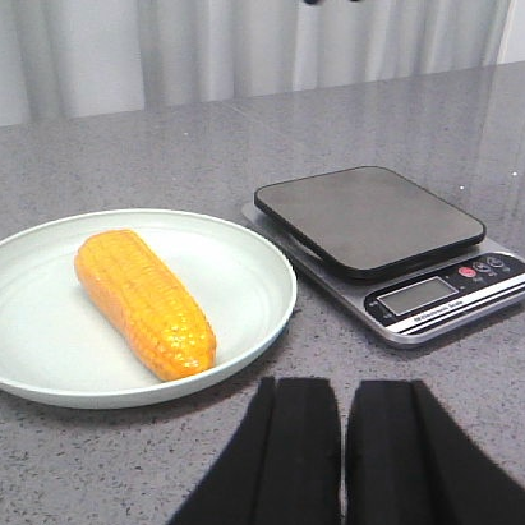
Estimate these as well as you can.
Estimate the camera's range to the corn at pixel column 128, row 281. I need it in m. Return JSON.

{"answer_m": 0.360}

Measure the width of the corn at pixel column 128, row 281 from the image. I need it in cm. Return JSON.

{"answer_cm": 4.4}

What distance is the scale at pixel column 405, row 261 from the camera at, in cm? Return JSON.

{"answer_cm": 42.3}

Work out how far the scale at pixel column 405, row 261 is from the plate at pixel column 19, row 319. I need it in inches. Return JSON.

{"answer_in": 9.5}

